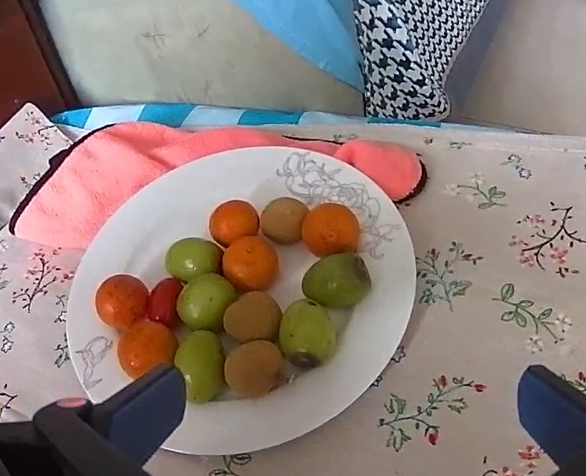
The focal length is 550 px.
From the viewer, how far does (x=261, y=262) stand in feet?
0.960

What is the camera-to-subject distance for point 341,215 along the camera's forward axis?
0.294 m

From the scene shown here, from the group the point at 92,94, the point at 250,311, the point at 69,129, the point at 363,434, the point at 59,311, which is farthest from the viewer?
the point at 92,94

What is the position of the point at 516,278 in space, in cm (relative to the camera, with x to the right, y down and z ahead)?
(12.3, 2.3, 28.6)

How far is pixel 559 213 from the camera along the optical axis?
0.310 m

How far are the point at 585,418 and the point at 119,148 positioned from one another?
372 mm

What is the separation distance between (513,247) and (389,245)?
0.075m

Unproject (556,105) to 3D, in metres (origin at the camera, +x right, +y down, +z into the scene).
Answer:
(0.464, -0.239, 0.883)

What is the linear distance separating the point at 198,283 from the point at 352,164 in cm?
12.4

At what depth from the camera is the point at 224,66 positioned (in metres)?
0.446

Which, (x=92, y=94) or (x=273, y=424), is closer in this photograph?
(x=273, y=424)

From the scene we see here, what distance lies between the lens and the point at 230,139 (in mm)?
383

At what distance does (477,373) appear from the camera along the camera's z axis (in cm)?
25.5

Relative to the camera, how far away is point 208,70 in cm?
45.9

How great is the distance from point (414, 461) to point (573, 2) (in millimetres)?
1299

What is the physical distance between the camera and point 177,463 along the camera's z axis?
249 mm

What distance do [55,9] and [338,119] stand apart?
0.310m

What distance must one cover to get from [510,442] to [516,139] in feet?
0.723

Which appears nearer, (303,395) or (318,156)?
(303,395)

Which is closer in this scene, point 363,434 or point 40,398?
point 363,434

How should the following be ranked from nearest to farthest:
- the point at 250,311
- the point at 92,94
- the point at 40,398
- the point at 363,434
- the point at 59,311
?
the point at 363,434 → the point at 250,311 → the point at 40,398 → the point at 59,311 → the point at 92,94

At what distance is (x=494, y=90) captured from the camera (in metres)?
0.945

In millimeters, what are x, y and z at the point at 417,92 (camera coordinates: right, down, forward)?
(124, -148, 536)
